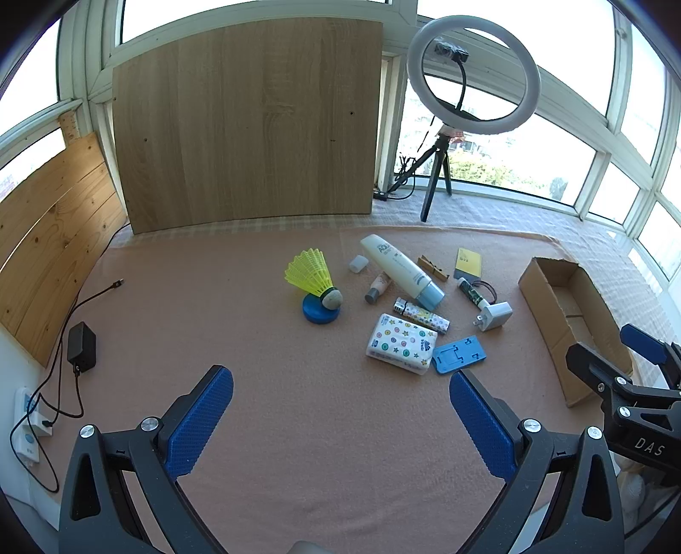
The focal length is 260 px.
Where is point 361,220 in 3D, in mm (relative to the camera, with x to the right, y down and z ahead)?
(40, -141, 512)

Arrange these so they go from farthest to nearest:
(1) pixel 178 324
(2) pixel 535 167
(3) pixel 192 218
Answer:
(2) pixel 535 167 > (3) pixel 192 218 > (1) pixel 178 324

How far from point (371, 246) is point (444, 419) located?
0.825ft

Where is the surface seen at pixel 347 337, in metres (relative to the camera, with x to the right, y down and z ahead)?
(0.006, 0.059, 0.329)

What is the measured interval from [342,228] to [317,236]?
0.171ft

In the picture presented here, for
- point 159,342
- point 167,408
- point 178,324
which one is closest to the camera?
point 167,408

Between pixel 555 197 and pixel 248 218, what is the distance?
1.064 metres

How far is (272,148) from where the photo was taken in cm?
41.9

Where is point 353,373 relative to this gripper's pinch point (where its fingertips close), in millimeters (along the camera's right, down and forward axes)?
(13, 61, 165)

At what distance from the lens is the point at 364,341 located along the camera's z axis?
0.325m

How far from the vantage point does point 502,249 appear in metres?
0.484

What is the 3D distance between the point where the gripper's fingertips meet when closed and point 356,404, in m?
0.167

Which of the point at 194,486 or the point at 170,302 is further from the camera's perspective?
the point at 170,302

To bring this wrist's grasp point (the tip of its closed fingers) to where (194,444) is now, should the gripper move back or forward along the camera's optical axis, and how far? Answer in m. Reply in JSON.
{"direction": "back", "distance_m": 0.062}

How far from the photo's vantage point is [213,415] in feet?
0.284

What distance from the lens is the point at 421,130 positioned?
52.9 cm

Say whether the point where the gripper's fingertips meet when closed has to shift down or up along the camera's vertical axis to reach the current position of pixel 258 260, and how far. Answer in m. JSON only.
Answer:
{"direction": "up", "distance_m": 0.086}

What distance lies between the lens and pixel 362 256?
435mm

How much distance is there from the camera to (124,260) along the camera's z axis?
0.402 m

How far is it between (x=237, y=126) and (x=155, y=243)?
28.9 cm

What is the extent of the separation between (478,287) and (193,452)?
44.4cm

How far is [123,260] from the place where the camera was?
40.2 centimetres

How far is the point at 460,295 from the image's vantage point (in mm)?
389

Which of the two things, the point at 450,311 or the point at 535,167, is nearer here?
the point at 450,311

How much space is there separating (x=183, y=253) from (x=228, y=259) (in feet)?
0.343

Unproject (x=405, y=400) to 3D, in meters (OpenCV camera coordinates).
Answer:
(0.072, 0.124, 0.274)

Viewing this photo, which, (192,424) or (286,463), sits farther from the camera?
(286,463)
